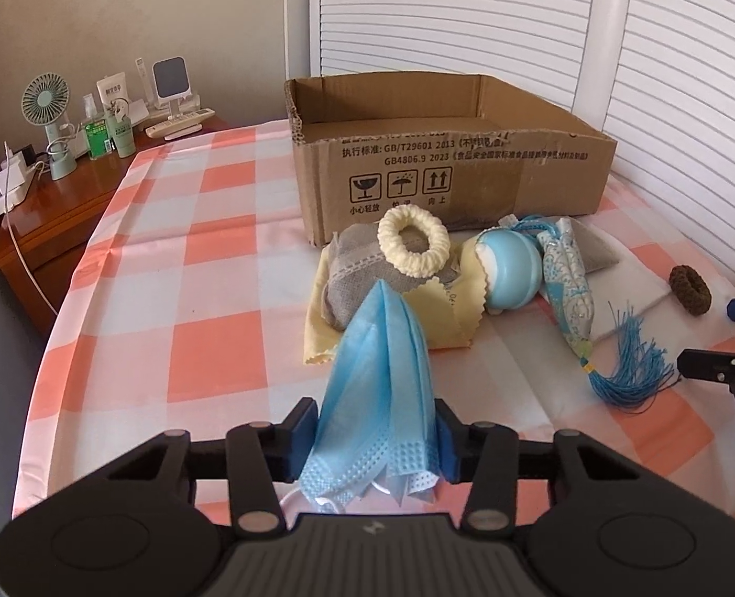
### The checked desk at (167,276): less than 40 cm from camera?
Yes

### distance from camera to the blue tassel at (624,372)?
18.8 cm

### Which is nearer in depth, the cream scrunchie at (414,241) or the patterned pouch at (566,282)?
The patterned pouch

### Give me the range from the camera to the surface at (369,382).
13.1 cm

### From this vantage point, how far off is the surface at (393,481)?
12.0 cm

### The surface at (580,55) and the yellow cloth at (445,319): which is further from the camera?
The surface at (580,55)

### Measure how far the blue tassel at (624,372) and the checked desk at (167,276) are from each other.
30.2 cm

